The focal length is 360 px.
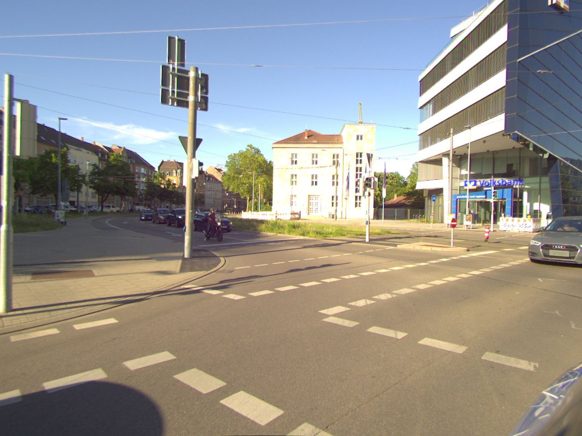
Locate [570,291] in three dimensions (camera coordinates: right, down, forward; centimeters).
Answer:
(526, 134, 728)

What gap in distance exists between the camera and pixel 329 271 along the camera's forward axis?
9.51 m

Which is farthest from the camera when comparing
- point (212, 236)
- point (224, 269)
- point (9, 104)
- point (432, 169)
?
point (432, 169)

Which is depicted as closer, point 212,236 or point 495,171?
point 212,236

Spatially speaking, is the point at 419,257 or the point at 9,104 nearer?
the point at 9,104

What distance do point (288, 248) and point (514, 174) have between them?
35796mm

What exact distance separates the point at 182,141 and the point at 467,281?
9.20 meters

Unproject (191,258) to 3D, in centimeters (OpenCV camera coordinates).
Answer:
(-325, 128, 1152)

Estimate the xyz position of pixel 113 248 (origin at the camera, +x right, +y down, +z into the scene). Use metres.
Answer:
(-6.66, 1.12, 13.11)

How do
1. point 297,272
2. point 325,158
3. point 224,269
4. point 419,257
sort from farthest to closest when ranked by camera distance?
point 325,158 → point 419,257 → point 224,269 → point 297,272

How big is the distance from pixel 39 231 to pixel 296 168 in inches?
1830

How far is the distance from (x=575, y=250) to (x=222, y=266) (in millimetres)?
9817

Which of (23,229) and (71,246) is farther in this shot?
(23,229)

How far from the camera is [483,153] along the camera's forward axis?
4404 centimetres

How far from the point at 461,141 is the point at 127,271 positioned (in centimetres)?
3901

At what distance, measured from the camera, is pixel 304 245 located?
1654 cm

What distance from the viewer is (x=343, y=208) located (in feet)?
203

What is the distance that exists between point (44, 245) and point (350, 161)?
173 ft

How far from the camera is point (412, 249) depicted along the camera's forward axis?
48.1 ft

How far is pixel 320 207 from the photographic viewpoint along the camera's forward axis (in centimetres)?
6292

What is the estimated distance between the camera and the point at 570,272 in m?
9.51

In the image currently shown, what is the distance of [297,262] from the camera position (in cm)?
1136

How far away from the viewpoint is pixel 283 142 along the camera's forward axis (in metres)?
62.8
